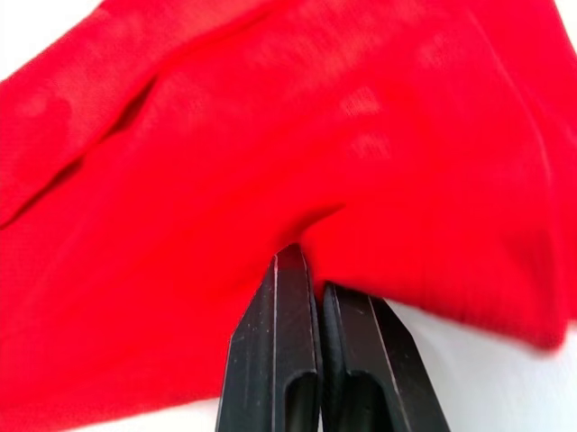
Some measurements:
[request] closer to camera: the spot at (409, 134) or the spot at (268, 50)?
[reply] spot at (409, 134)
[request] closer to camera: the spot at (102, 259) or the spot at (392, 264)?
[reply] spot at (392, 264)
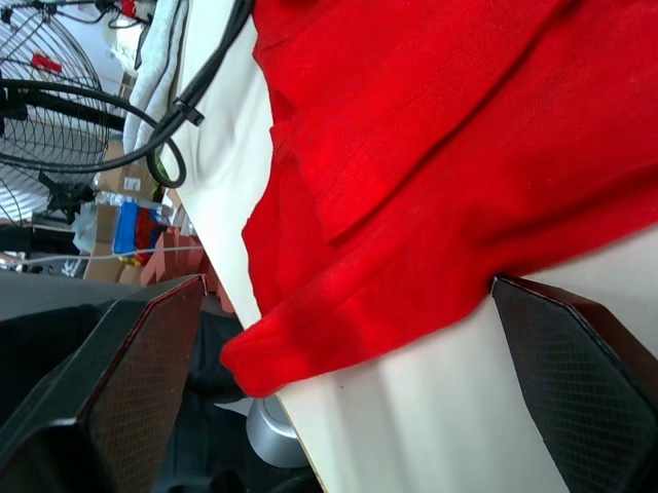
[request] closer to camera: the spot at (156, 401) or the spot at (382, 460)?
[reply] spot at (156, 401)
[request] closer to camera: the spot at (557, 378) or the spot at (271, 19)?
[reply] spot at (557, 378)
